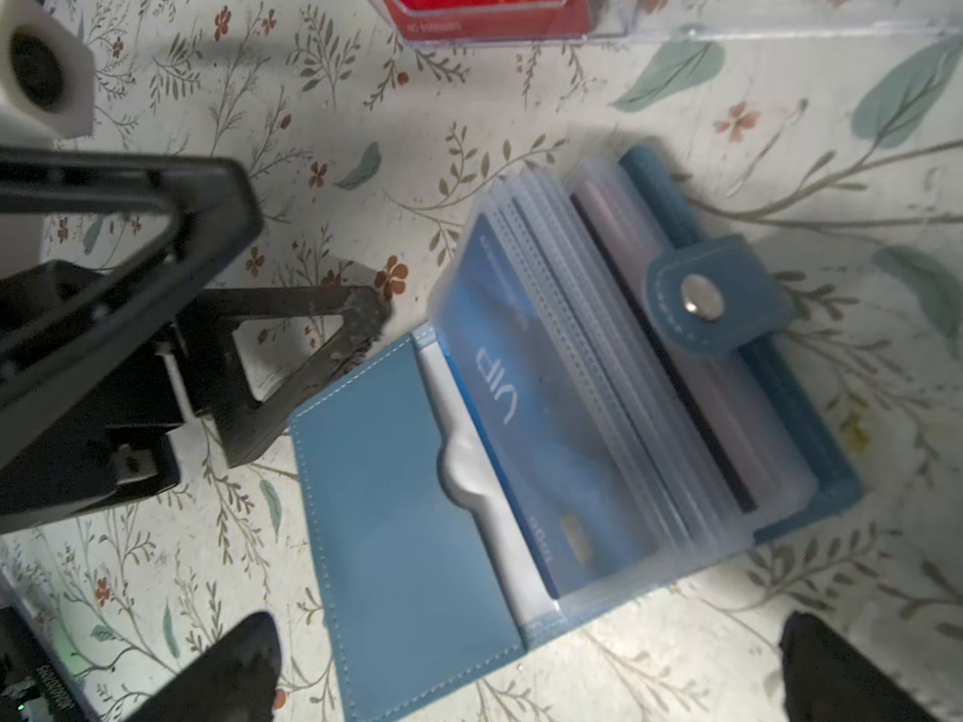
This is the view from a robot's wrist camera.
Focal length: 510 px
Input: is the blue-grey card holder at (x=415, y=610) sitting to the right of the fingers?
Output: nope
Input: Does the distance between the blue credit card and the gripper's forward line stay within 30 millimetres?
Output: yep
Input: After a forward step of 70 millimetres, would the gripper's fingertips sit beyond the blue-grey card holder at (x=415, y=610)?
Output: yep
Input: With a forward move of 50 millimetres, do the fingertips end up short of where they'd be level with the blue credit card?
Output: nope
